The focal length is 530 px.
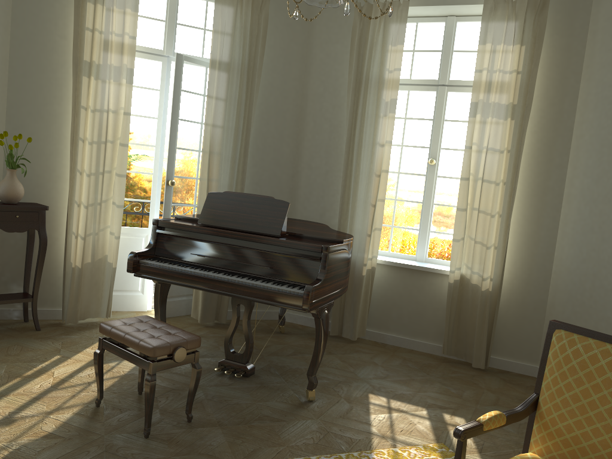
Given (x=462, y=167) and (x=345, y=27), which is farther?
(x=345, y=27)

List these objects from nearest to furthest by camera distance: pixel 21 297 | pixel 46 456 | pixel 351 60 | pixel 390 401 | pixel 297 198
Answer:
pixel 46 456, pixel 390 401, pixel 21 297, pixel 351 60, pixel 297 198

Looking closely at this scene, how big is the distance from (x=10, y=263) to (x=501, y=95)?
476cm

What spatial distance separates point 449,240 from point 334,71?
214cm

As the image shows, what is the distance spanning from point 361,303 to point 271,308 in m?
1.12

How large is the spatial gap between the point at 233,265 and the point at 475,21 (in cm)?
353

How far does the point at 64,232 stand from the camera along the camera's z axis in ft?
16.6

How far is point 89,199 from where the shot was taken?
4924mm

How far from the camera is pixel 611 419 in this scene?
2044 mm

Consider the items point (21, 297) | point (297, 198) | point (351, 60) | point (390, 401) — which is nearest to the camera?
point (390, 401)

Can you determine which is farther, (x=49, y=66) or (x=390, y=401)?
(x=49, y=66)

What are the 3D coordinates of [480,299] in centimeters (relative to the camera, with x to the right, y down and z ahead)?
(161, 65, 489)

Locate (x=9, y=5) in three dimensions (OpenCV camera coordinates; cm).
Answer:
(-260, -197, 465)

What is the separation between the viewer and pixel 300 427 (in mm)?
3421

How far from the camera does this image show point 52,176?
4.96m

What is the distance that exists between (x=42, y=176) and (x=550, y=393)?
4.56 meters

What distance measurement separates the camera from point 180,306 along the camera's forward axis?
568cm

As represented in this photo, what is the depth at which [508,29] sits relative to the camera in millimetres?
4742

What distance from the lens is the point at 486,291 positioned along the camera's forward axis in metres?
4.89

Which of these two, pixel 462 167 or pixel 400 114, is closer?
pixel 462 167

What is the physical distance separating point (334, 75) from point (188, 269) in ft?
9.27

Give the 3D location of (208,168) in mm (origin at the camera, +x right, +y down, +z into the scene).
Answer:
(-963, -604, 5222)

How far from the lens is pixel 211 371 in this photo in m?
4.21
